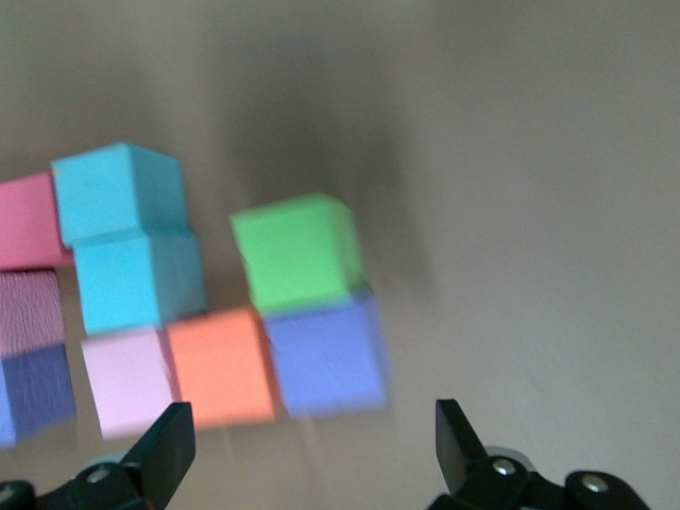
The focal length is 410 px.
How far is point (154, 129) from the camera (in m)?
0.33
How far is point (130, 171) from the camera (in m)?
0.26
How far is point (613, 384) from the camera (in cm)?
25.9
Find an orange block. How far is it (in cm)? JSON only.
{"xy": [220, 350], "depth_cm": 24.9}
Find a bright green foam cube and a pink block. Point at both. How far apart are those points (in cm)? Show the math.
Bright green foam cube: pixel (299, 243), depth ~ 23.9 cm
Pink block: pixel (32, 244), depth ~ 27.9 cm
Offset across the image ~ 18.7 cm
Depth offset = 27.9 - 23.9 = 4.0 cm
Straight-line distance = sqrt(offset across the image**2 + depth offset**2) = sqrt(18.7**2 + 4.0**2) = 19.1 cm
